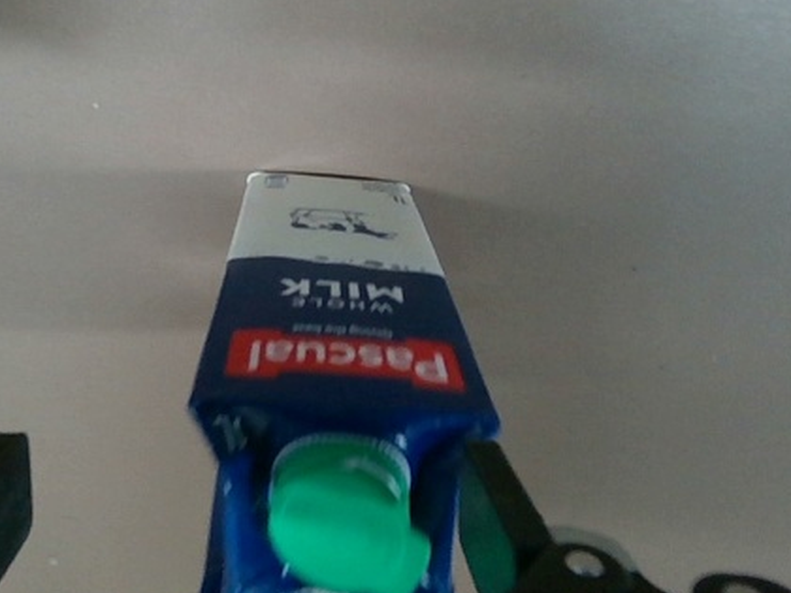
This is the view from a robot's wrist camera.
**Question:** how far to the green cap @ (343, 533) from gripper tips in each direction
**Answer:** 2.1 centimeters to the right, 0.8 centimeters down, 0.8 centimeters back

